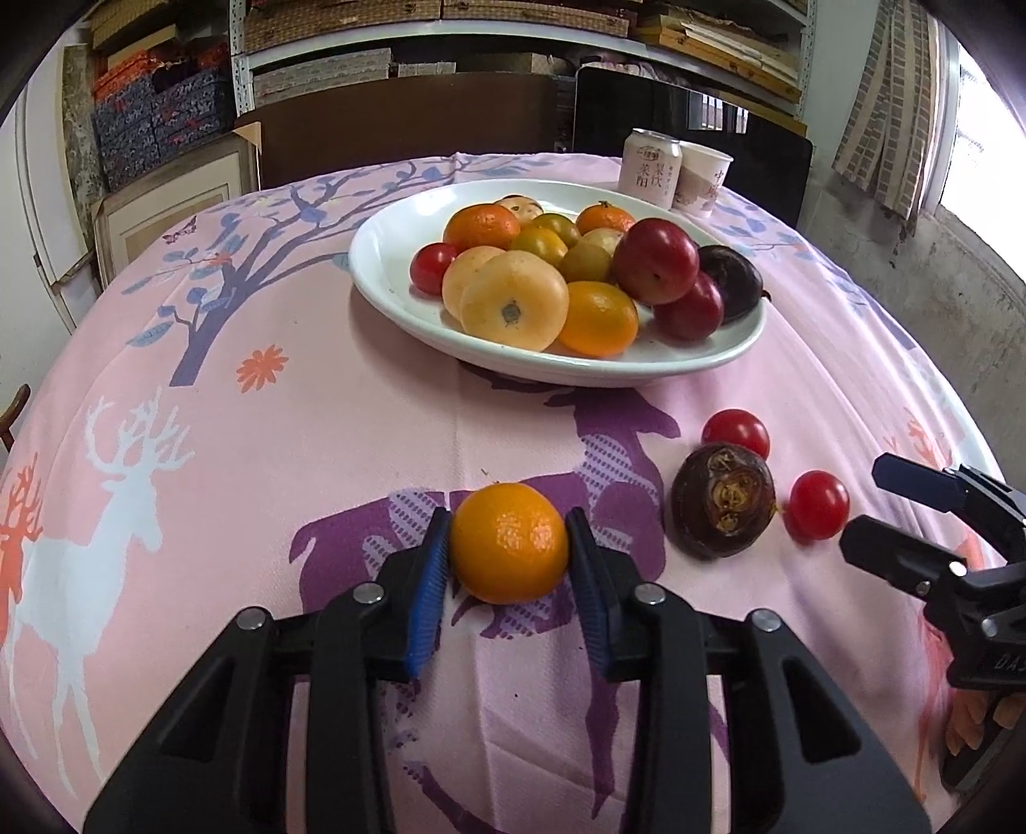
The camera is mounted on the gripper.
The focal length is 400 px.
To help a person at the camera spot the paper cup at 703,166, should I tell them it's left or right of the big yellow fruit at 507,537?
(A) left (B) right
-> B
In the horizontal range covered by the dark round fruit at 721,493 and the big yellow fruit at 507,537, is the big yellow fruit at 507,537 at the right or left end?
(A) right (B) left
-> B
Which side, left or right, should the arm veer to avoid clipping the dark round fruit at 721,493?
(A) left (B) right
-> A
If this photo were converted to a disparity image with closer points shown lighter, which would be lighter, the big yellow fruit at 507,537 or the paper cup at 703,166?
(A) the big yellow fruit (B) the paper cup
-> A
